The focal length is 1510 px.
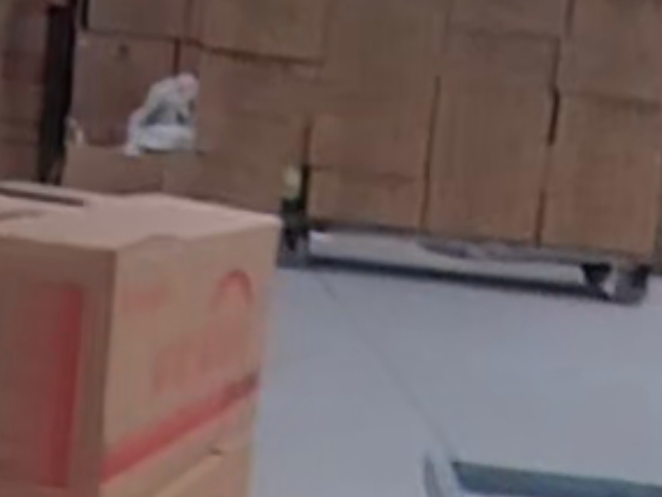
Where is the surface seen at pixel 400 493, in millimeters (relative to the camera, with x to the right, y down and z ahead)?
(125, 440, 2713)

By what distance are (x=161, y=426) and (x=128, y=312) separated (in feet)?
0.619

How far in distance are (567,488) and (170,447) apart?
926 mm

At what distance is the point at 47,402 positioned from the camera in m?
1.597

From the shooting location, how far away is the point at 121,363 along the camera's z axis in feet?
5.345

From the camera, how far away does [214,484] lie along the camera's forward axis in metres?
1.988

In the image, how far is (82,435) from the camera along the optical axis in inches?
62.98

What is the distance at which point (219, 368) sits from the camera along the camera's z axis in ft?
6.433

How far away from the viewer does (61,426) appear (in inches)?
62.88

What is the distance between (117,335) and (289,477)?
107.6 cm

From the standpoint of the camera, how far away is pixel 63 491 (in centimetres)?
160.1

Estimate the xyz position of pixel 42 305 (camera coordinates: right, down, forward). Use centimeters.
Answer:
(-30.4, 6.0, 158.8)

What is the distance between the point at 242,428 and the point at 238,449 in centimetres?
2.9

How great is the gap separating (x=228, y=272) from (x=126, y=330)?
36.0 centimetres

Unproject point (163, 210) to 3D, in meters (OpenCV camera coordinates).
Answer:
(-0.213, -0.049, 1.919)

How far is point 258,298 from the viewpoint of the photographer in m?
2.089

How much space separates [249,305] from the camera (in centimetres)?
205.3
